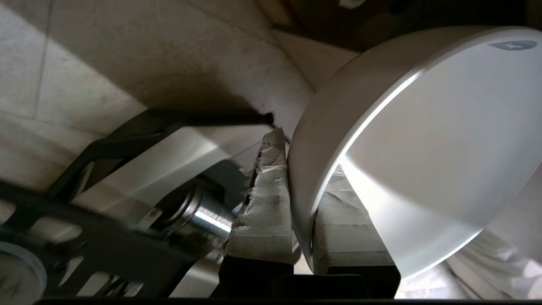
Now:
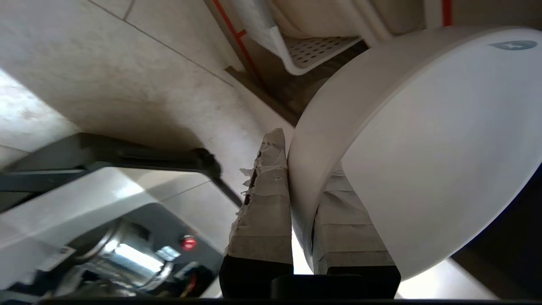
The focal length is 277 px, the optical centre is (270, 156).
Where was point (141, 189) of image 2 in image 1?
[215, 146]
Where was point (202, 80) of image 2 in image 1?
[249, 45]
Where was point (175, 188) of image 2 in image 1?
[245, 143]
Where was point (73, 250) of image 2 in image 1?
[161, 212]
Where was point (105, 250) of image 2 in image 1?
[187, 212]
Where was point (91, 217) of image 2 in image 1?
[175, 176]
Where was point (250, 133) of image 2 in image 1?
[299, 95]
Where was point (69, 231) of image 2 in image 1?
[158, 190]
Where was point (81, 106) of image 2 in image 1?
[145, 85]
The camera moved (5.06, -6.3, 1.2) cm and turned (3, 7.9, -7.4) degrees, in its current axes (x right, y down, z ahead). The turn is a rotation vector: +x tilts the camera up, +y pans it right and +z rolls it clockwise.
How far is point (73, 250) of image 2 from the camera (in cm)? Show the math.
Match in image 1: (161, 212)
Lens distortion: small
Without the rotation = (161, 212) rotated by (-3, -7.9, 7.4) degrees = (105, 213)
Shift in y = 213 - 250 = -37 px
Pixels from centre = 213 - 156 = 57 px
Depth = (focal length * move down - pixels from centre * move ahead) / shift = (277 * (-6.3) - 57 * 1.2) / (-37) = (-1745.1 - 68.4) / (-37) = -1813.5 / (-37) = 49.0 cm
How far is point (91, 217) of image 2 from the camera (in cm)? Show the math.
Match in image 1: (175, 176)
Lens distortion: small
Without the rotation = (175, 176) rotated by (-3, -7.9, 7.4) degrees = (127, 176)
Shift in y = 176 - 217 = -41 px
Pixels from centre = 176 - 156 = 20 px
Depth = (focal length * move down - pixels from centre * move ahead) / shift = (277 * (-6.3) - 20 * 1.2) / (-41) = (-1745.1 - 24) / (-41) = -1769.1 / (-41) = 43.1 cm
